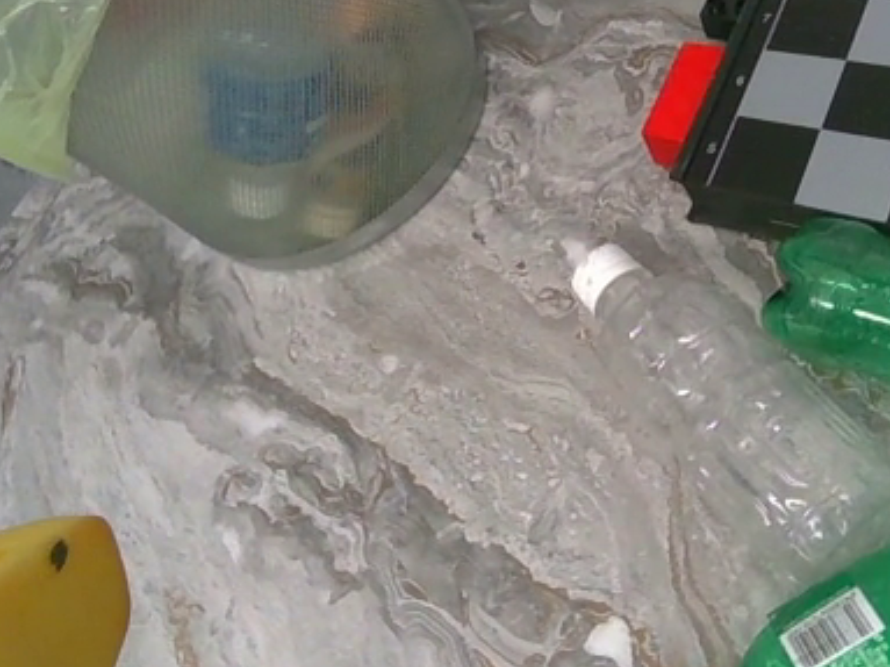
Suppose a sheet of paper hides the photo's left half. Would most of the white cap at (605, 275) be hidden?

no

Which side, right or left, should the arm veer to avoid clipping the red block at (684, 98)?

left

